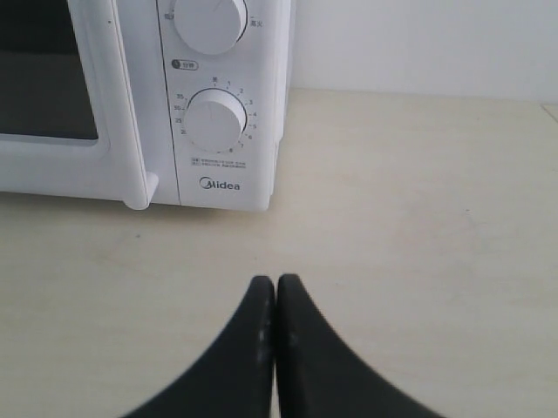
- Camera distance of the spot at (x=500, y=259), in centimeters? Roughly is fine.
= 38
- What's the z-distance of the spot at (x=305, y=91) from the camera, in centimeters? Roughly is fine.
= 66
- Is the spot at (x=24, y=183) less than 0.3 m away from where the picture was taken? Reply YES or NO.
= NO.
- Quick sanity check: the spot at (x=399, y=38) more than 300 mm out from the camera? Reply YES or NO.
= YES.
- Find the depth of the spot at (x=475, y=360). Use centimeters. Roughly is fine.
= 29
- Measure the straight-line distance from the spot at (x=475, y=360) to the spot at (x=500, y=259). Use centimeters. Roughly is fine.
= 12
